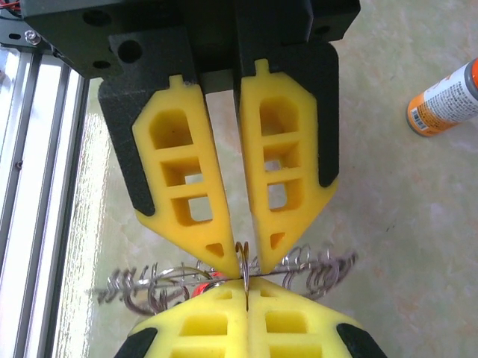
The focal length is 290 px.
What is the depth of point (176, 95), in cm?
7.6
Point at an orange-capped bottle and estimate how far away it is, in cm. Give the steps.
Location: (447, 104)
Edges: (437, 83), (463, 122)
Apparent span = √((463 − 437)² + (122 − 83)²) = 47 px
Actual span ≈ 4.9 cm
Distance = focal length × actual span / apparent span = 290 × 4.9 / 47 = 30.2 cm
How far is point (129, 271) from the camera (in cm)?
27.3
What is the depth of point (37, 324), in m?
0.254
